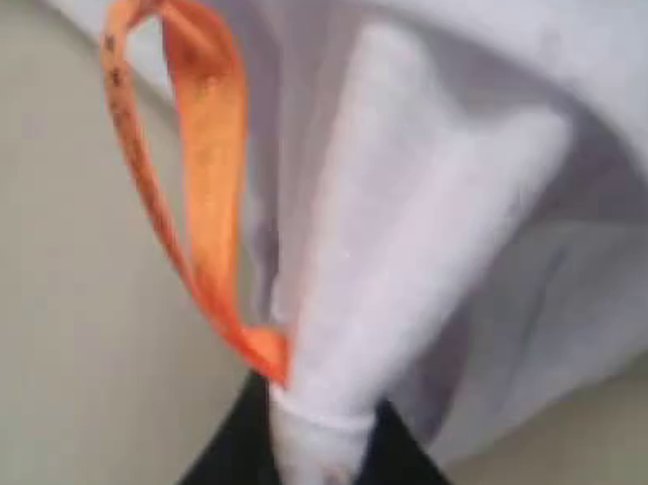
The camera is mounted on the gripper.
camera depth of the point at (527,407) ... 8 inches.
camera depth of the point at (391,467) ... 3 inches.
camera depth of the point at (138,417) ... 11 inches.
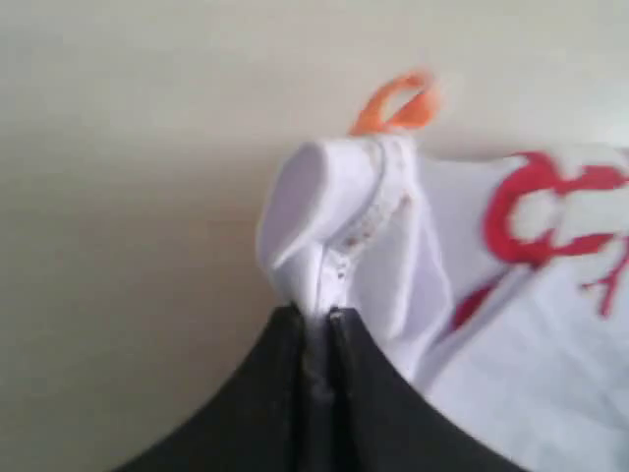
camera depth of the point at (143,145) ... 7 inches.
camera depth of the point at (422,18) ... 8 inches.
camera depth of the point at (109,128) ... 7 inches.
